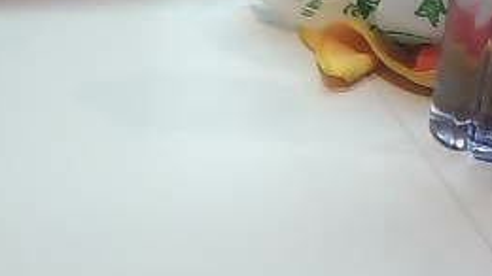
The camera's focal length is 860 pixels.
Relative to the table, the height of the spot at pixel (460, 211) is 0 millimeters.
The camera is 241 millimeters above the table.
